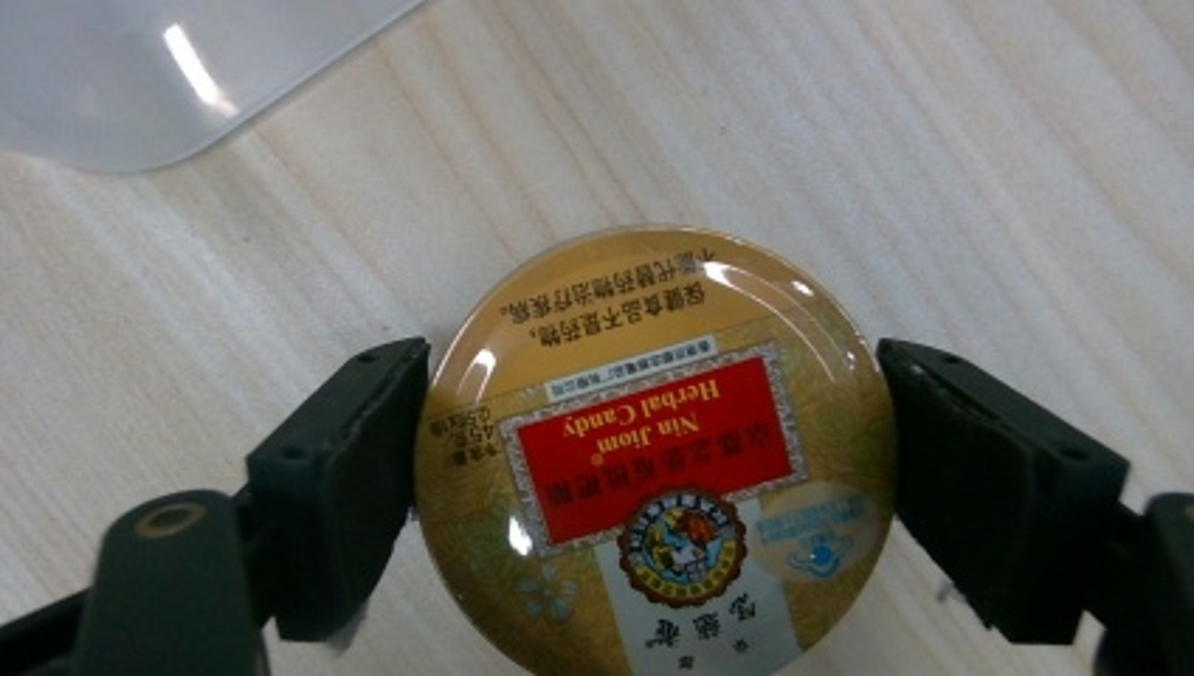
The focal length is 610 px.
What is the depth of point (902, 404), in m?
0.081
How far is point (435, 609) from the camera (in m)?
0.110
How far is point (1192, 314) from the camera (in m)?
0.111
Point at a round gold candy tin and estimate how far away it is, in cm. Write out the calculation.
Position in the image: (657, 457)
Endpoints: (418, 450), (894, 450)
Size in the image = 894 - 418 = 476 px
Physical size ≈ 6.1 cm
Distance = focal length × physical size / size in the image = 610 × 6.1 / 476 = 7.8 cm
